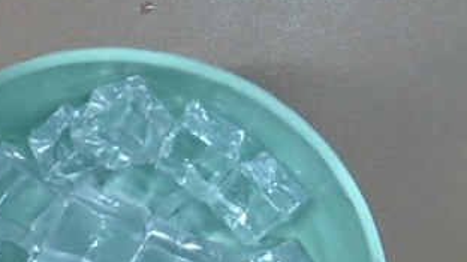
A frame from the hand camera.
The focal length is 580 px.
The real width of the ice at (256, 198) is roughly 2.2 cm.
